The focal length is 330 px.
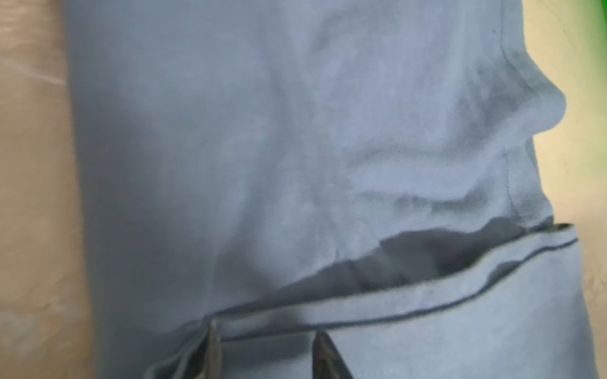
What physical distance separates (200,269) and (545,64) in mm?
254

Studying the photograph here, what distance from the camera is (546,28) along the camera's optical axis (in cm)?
23.8

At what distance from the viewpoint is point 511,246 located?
16.7 centimetres

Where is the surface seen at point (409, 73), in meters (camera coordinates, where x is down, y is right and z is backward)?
(-0.045, 0.043, -0.137)

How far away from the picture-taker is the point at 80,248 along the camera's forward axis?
8.6 centimetres

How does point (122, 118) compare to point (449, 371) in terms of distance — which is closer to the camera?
point (122, 118)

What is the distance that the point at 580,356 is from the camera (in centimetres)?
21.2

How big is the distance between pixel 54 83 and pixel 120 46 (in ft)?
0.069

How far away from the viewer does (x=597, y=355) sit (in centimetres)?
23.1

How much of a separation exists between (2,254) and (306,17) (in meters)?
0.112

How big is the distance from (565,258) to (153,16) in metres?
0.232

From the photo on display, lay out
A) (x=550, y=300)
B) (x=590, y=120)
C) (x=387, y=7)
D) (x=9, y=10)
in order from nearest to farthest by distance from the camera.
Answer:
1. (x=9, y=10)
2. (x=387, y=7)
3. (x=550, y=300)
4. (x=590, y=120)

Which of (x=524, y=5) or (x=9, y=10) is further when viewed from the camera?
(x=524, y=5)

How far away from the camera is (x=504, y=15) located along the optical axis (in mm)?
207

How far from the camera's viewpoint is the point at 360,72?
123mm

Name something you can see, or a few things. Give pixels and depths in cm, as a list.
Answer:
- shirt [322, 81]: 11.4 cm

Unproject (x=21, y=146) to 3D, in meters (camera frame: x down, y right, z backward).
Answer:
(-0.011, -0.077, -0.080)

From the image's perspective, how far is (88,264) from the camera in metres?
0.087
